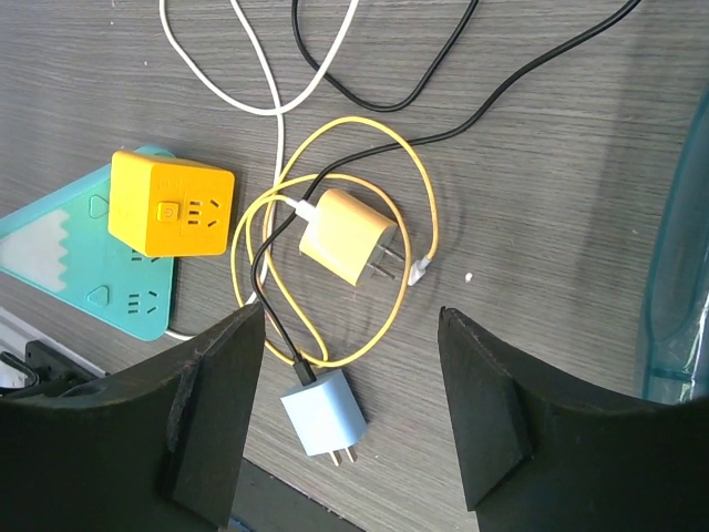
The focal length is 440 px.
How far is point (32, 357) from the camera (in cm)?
47.3
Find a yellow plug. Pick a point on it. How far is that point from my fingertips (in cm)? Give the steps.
Where the fingertips would meet: pixel (348, 318), depth: about 14.9 cm
Yellow plug: pixel (348, 235), depth: about 24.2 cm
Ahead = object depth - fingertip depth = 24.2 - 14.9 = 9.3 cm
Right of the fingertips: about -0.2 cm
Down from the fingertips: about -3.5 cm
Straight-line distance = sqrt(ahead^2 + right^2 + down^2) = sqrt(9.3^2 + (-0.2)^2 + (-3.5)^2) = 9.9 cm
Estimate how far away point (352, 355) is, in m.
0.266
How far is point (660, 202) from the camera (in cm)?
19.6
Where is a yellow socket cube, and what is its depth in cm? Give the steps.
Position in the image: (171, 204)
Edge pixels: (162, 256), (174, 159)
Apparent span = sqrt((174 - 162)^2 + (256 - 159)^2) = 98 px
Actual span: about 6.3 cm
Distance from the camera = focal length * actual span / apparent span = 440 * 6.3 / 98 = 28.3 cm
